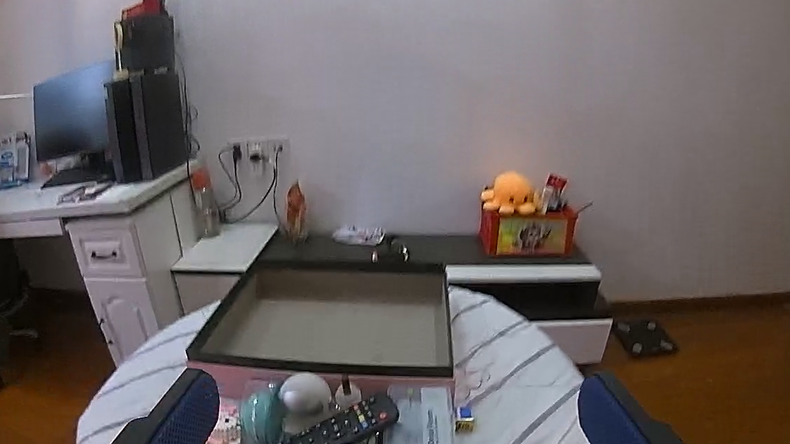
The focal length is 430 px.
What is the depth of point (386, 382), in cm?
40.6
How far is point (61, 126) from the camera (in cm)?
137.8
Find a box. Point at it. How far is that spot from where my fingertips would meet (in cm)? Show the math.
Where the fingertips would meet: pixel (399, 371), depth ≈ 12.9 cm
Box: pixel (374, 324), depth ≈ 56.2 cm
Forward = object depth − fingertip depth = 56.2 − 12.9 = 43.3 cm
Right of the fingertips ≈ -2.9 cm
Down from the fingertips ≈ 5.7 cm
Total distance = √(forward² + right² + down²) = √(43.3² + (-2.9)² + 5.7²) = 43.8 cm
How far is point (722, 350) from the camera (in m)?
1.50
